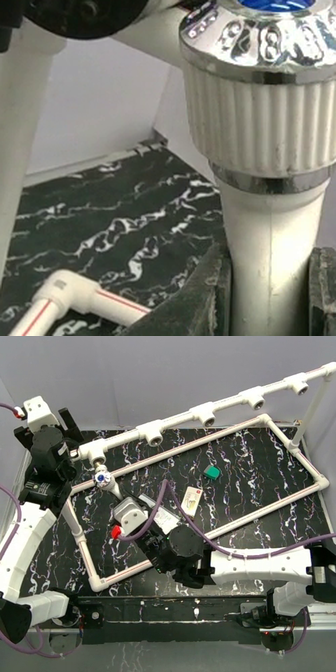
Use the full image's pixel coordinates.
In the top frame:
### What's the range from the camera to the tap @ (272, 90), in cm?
10.1 centimeters

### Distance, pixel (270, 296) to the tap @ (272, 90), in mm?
44 millimeters

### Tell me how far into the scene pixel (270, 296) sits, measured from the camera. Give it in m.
0.119 meters

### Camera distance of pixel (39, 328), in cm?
56.3 centimeters

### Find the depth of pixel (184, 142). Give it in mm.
948 millimeters

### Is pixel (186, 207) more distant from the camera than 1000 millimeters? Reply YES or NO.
NO

